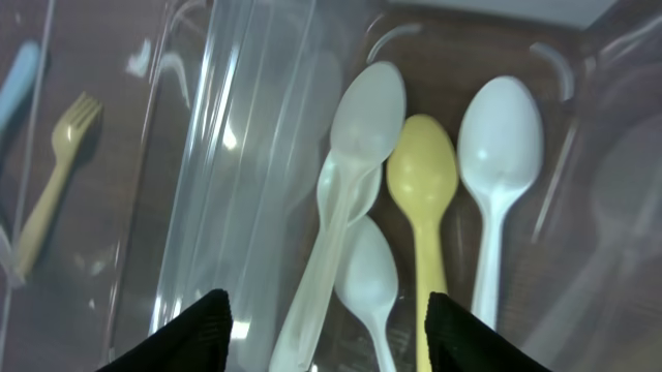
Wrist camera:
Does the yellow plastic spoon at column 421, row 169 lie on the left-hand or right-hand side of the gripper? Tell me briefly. Right, as far as I can tell.
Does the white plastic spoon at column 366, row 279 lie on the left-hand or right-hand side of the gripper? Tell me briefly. Right, as far as I can tell.
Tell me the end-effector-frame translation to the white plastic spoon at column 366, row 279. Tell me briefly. You'd move 2.1 centimeters right, 5.4 centimeters down and 7.6 centimeters forward.
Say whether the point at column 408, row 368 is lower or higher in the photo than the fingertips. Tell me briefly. In the photo, the point at column 408, row 368 appears lower than the fingertips.
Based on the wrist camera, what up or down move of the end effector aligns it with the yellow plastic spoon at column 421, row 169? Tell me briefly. You need 0.7 centimeters up.
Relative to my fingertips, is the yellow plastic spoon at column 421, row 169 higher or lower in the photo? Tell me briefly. The yellow plastic spoon at column 421, row 169 is higher in the photo.
